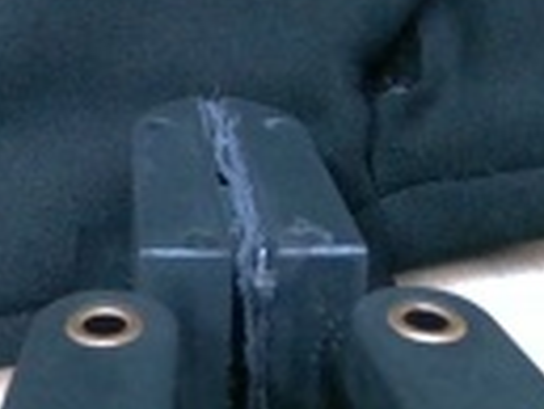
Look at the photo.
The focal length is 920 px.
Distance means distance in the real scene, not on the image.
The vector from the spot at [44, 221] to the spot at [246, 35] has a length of 1.5 inches.
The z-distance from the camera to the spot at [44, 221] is 4.2 inches.
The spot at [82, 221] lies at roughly 4.2 inches from the camera.
